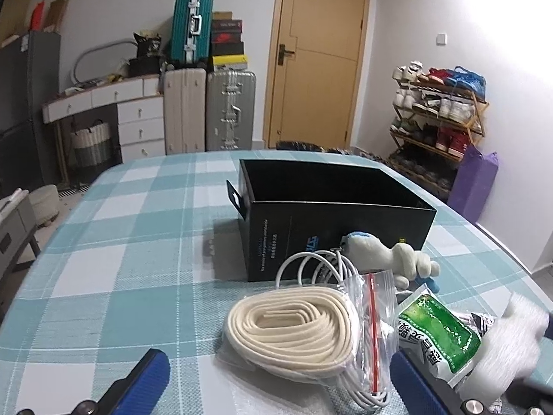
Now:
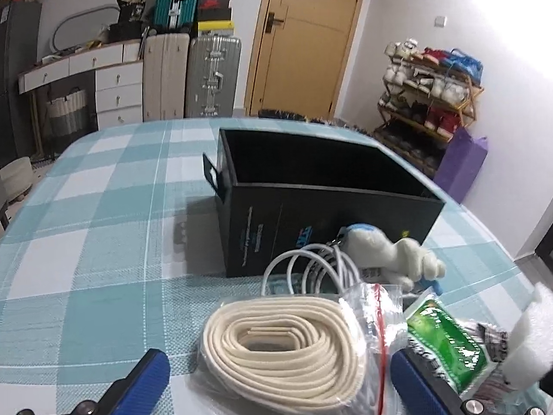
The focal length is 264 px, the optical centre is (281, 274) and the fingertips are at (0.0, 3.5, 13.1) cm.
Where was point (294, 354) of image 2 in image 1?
[299, 328]
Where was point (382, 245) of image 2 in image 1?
[378, 249]
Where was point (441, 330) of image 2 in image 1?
[435, 318]
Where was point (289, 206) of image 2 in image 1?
[298, 219]
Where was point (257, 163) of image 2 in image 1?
[272, 185]
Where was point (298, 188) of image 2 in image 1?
[305, 203]
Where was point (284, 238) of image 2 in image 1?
[294, 246]
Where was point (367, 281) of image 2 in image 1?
[362, 275]
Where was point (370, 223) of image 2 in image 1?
[367, 231]
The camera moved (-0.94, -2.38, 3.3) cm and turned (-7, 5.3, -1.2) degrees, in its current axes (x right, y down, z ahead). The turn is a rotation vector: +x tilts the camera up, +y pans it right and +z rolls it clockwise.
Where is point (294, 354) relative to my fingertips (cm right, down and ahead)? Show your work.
In image 1: (299, 328)
Lens distortion: small
With the camera's turn undone = (299, 328) rotated by (7, -5.3, 1.2) degrees = (274, 295)
Disparity in y = 295 - 354 = -59 px
Pixels from centre = 295 - 274 = 21 px
Depth = (focal length × move down - pixels from centre × move ahead) / disparity = (264 × (-2.38) - 21 × 3.3) / (-59) = (-628.32 - 69.3) / (-59) = -697.62 / (-59) = 11.8 cm
Right of the camera = (x - centre x) × depth / focal length = (294 - 281) × 11.8 / 264 = 0.6 cm
Down from the camera = (y - centre y) × depth / focal length = (354 - 274) × 11.8 / 264 = 3.6 cm
Offset = (right, down, depth) - fingertips = (0.6, 3.6, 11.8) - (0.0, 3.5, 13.1) = (0.6, 0.1, -1.3) cm
Would the fingertips close on that exact spot? yes
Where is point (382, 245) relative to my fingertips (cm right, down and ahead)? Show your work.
In image 1: (378, 249)
Lens distortion: small
With the camera's turn undone = (378, 249) rotated by (7, -5.3, 1.2) degrees = (353, 219)
Disparity in x = 353 - 382 = -29 px
Pixels from centre = 353 - 281 = 72 px
Depth = (focal length × move right - pixels from centre × move ahead) / disparity = (264 × (-0.94) - 72 × 3.3) / (-29) = (-248.16 - 237.6) / (-29) = -485.76 / (-29) = 16.8 cm
Right of the camera ≈ 6.8 cm
Down from the camera ≈ -1.9 cm
Offset = (right, down, depth) - fingertips = (6.8, -1.9, 16.8) - (0.0, 3.5, 13.1) = (6.8, -5.4, 3.7) cm
Would the fingertips close on that exact spot? no
